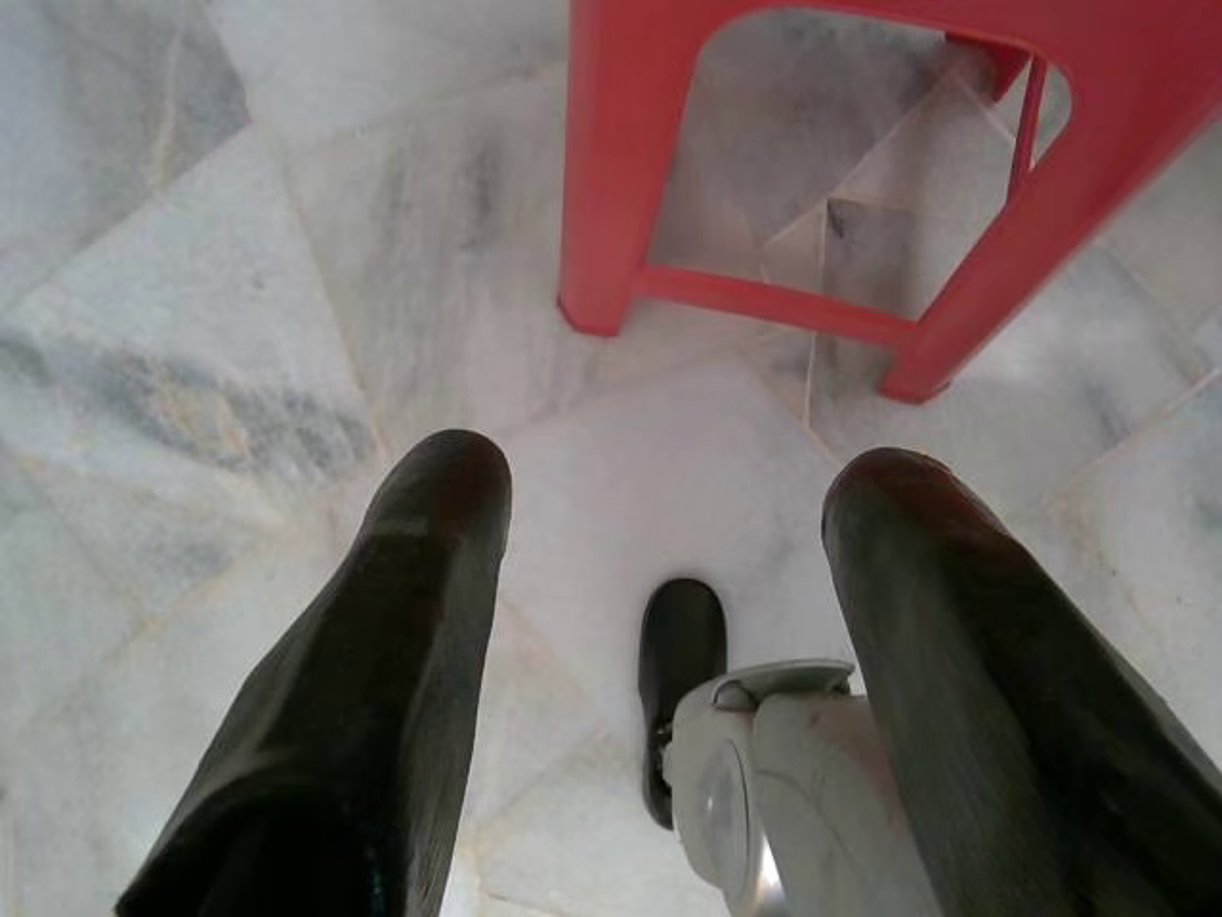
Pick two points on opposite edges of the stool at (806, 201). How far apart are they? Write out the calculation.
True size ≈ 29.7 cm
Endpoints: (564, 201), (1123, 201)
Size in the image = 1123 - 564 = 559 px
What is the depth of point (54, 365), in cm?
69.6
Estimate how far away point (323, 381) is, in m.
0.683
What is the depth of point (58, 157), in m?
0.724
